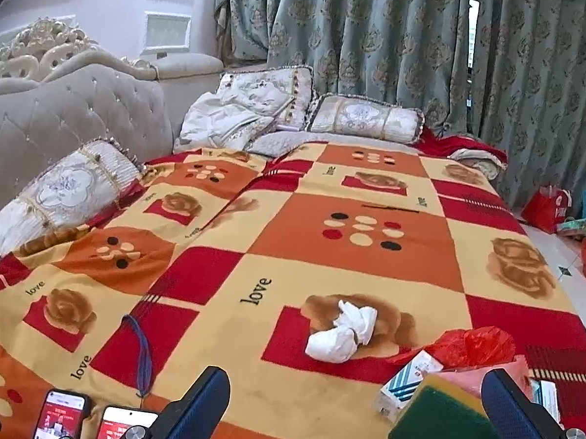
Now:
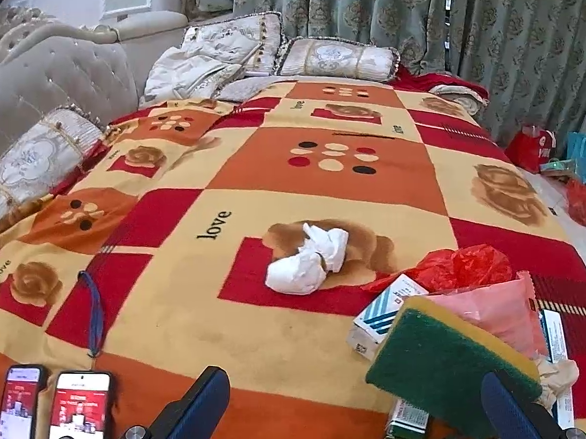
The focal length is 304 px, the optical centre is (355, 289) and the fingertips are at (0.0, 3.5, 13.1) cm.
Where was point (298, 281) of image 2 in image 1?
[334, 352]
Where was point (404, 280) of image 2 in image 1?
[423, 355]
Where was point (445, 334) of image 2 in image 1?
[454, 406]
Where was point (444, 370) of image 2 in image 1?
[452, 432]
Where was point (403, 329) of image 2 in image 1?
[421, 401]
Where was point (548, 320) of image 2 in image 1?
[544, 390]
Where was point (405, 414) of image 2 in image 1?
out of view
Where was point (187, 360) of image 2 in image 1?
[231, 410]
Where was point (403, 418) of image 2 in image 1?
out of view
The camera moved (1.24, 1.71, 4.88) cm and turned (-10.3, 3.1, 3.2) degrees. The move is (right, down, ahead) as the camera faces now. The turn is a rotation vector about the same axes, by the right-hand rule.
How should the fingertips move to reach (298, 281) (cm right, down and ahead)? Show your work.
In image 1: (334, 352)
Lens distortion: small
Corrected for the turn = (334, 352) rotated by (10.3, -3.1, -3.2) degrees = (320, 298)
Parallax in x = 320 - 298 = 22 px
Pixels from centre = 320 - 355 = -35 px
Depth = (focal length * move right - pixels from centre * move ahead) / parallax = (304 * 1.24 - (-35) * 4.88) / 22 = (376.96 - (-170.8)) / 22 = 547.76 / 22 = 24.9 cm
Right of the camera = (x - centre x) * depth / focal length = (298 - 355) * 24.9 / 304 = -4.7 cm
Down from the camera = (y - centre y) * depth / focal length = (281 - 289) * 24.9 / 304 = -0.7 cm
From the fingertips = (right, down, depth) - fingertips = (-4.7, -0.7, 24.9) - (0.0, 3.5, 13.1) = (-4.7, -4.2, 11.8) cm
Between the fingers? no
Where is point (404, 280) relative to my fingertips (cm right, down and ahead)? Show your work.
In image 1: (423, 355)
Lens distortion: too large to triangulate
Estimated depth ≈ 25.1 cm
Right of the camera = (x - centre x) * depth / focal length = (404 - 355) * 25.1 / 304 = 4.0 cm
Down from the camera = (y - centre y) * depth / focal length = (280 - 289) * 25.1 / 304 = -0.7 cm
From the fingertips = (right, down, depth) - fingertips = (4.0, -0.7, 25.1) - (0.0, 3.5, 13.1) = (4.0, -4.2, 12.0) cm
Between the fingers? no
